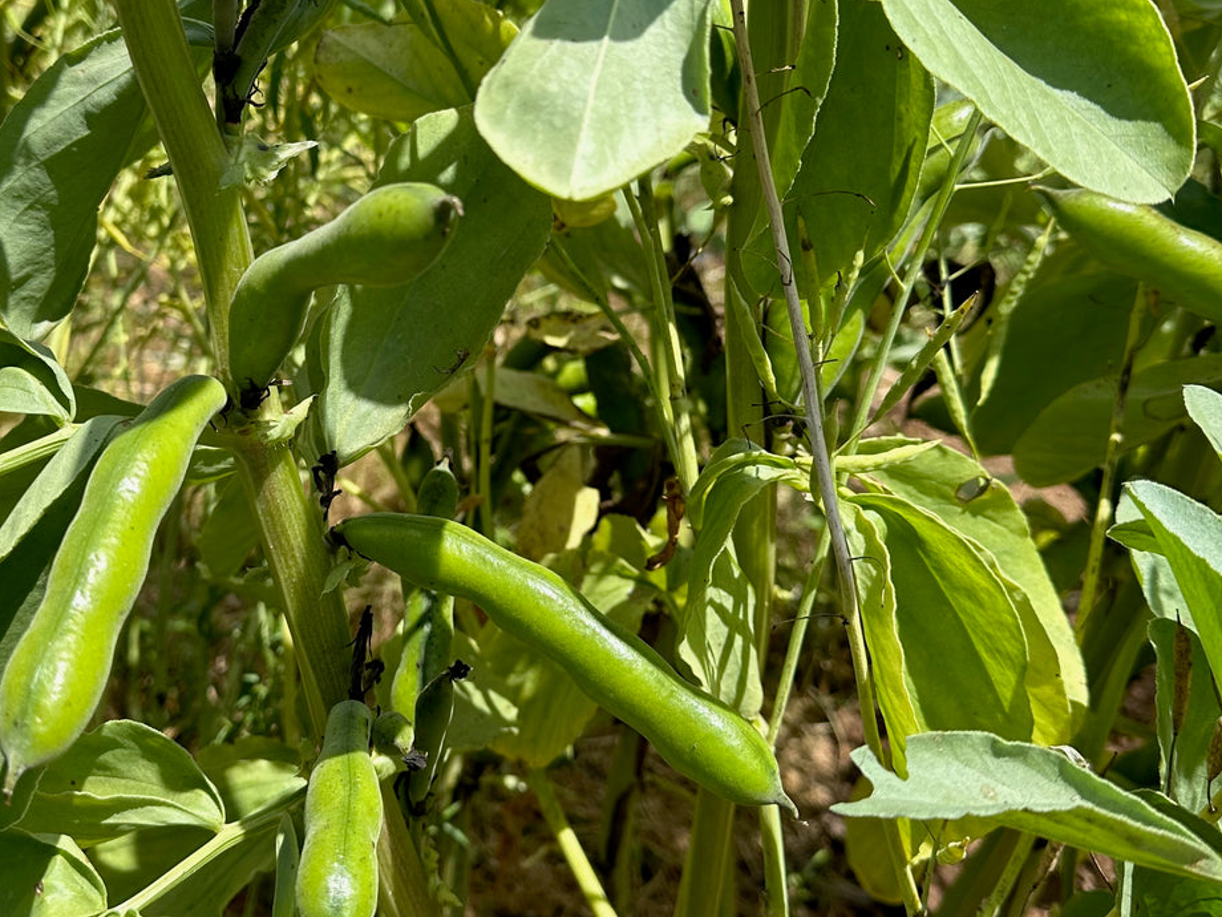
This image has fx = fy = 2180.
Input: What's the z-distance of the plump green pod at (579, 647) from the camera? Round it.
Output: 40 centimetres
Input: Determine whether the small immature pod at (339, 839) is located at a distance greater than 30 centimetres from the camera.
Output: yes
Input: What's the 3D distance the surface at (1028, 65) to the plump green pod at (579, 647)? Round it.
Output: 13 centimetres
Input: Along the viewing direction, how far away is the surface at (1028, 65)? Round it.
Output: 36 centimetres
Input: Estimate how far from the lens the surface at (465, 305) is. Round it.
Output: 42 centimetres
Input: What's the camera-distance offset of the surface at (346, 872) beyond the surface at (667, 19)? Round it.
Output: 5 centimetres
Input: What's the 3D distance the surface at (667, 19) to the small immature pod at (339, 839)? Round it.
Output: 16 centimetres
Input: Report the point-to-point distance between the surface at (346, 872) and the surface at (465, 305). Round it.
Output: 11 centimetres
